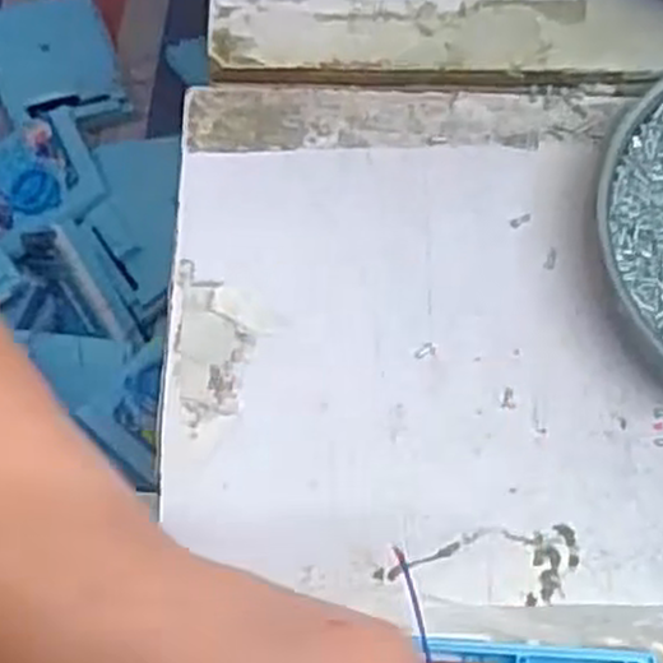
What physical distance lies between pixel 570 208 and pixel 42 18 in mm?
971

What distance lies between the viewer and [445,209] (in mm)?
342

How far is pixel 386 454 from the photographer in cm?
30.6

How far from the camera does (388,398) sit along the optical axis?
0.313 metres

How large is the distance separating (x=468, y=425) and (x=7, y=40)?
101.4 centimetres

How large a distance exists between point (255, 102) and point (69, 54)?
2.861 ft

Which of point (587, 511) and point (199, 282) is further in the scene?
point (199, 282)

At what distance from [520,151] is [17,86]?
36.83 inches

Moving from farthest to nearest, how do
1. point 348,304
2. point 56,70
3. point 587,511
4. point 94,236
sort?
1. point 56,70
2. point 94,236
3. point 348,304
4. point 587,511

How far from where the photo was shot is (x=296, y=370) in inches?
12.59

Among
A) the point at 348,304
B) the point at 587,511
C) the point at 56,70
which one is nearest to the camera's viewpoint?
the point at 587,511

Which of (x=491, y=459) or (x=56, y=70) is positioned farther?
(x=56, y=70)

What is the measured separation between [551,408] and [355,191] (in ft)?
0.338

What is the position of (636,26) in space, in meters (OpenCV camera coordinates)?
(0.110, -0.108, 0.354)

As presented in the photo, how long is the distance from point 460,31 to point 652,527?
187 millimetres

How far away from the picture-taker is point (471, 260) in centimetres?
33.4

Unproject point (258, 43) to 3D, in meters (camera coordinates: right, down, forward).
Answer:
(-0.024, -0.100, 0.363)

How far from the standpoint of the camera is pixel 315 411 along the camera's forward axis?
1.032 feet

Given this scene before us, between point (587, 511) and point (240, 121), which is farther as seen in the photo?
point (240, 121)

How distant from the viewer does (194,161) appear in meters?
0.354

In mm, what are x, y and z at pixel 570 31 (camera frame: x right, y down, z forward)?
(86, -107, 357)

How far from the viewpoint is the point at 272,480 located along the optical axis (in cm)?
30.4

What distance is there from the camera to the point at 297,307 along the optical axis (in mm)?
329
